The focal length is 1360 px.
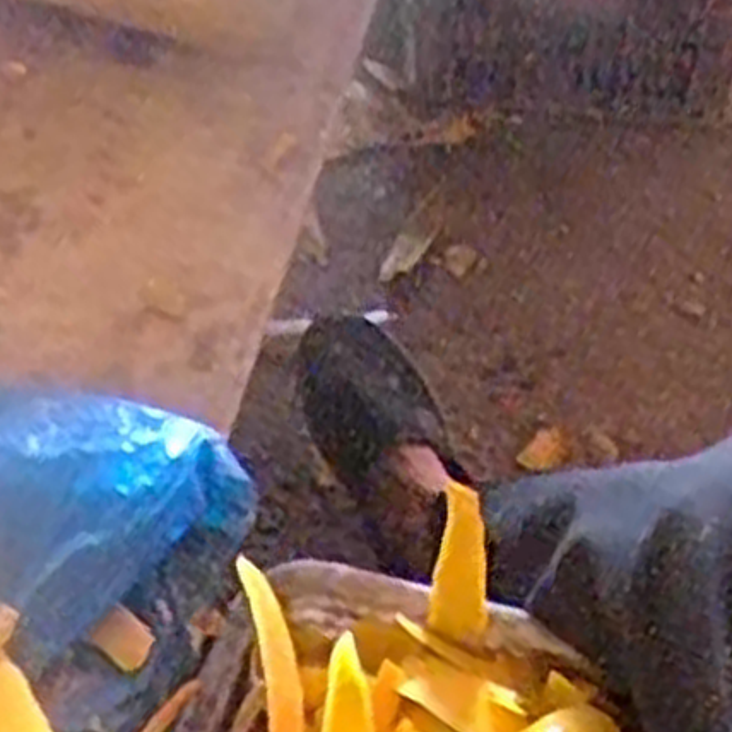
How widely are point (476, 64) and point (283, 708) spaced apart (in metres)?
0.827

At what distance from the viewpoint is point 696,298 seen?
3.888 ft

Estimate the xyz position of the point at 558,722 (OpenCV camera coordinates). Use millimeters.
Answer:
(83, 154, 584)

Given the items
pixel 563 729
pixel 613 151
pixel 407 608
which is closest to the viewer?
pixel 563 729

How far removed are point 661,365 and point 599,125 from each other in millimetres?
268

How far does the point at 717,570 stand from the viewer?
0.521 metres

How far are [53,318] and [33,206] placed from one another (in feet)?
0.280

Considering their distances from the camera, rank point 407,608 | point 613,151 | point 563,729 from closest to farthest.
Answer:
point 563,729 < point 407,608 < point 613,151

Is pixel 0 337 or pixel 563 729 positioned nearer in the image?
pixel 563 729

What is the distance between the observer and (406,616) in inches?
25.65

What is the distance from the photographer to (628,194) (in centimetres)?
132.2

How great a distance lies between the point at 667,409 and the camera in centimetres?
116.9

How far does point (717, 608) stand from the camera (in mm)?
518

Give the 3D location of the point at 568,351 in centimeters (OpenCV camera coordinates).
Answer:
(17.8, -1.3, 119.5)

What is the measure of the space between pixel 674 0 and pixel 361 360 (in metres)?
0.460

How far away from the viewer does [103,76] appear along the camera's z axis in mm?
811

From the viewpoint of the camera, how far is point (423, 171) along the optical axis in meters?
1.343

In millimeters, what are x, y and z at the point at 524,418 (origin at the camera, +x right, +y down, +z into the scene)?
(130, 43, 1119)

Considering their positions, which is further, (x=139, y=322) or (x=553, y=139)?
(x=553, y=139)

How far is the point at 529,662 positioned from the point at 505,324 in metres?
0.563

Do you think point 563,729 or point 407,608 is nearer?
point 563,729

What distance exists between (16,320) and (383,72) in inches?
28.08

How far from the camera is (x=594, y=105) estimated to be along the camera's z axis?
4.285 feet
